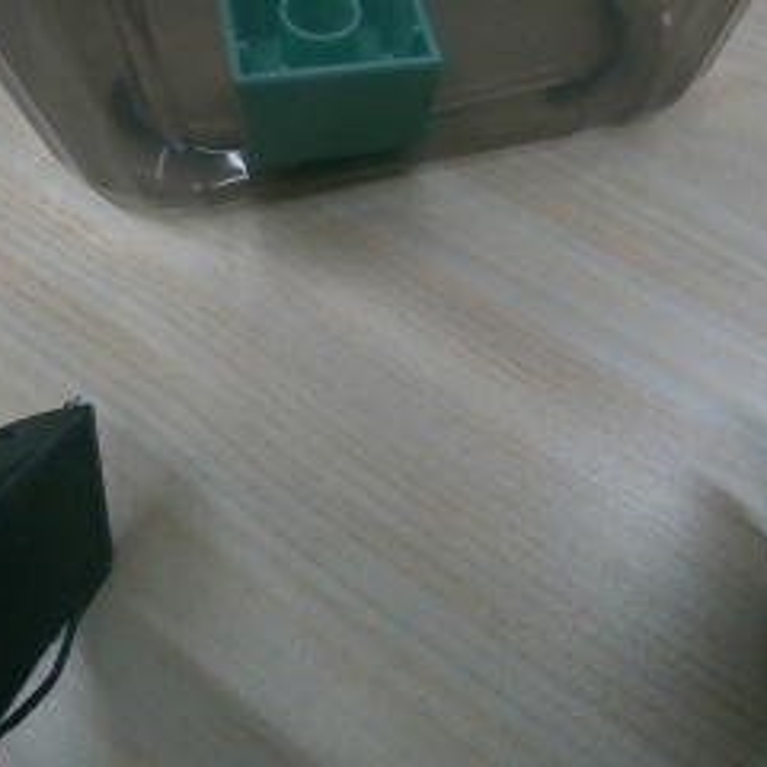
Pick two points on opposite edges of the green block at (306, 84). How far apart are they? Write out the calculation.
Physical size ≈ 3.1 cm
Opposite edges: (234, 84), (436, 84)
Size in the image = 436 − 234 = 202 px
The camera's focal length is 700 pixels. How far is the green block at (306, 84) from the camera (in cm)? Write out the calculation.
Distance = focal length × physical size / size in the image = 700 × 3.1 / 202 = 10.7 cm
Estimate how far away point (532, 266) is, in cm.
11.9
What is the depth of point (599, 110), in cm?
13.4
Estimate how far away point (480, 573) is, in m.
0.10
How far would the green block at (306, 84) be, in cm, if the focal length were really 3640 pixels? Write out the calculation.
Distance = focal length × physical size / size in the image = 3640 × 3.1 / 202 = 55.9 cm
